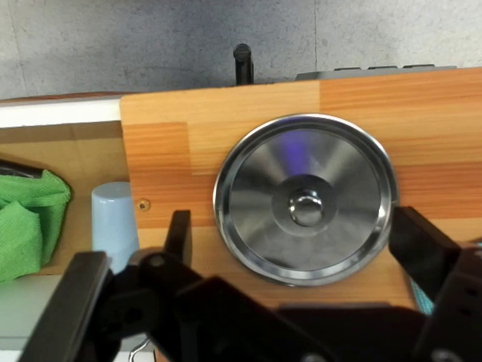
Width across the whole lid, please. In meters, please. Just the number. 0.097
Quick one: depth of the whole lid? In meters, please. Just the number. 0.204
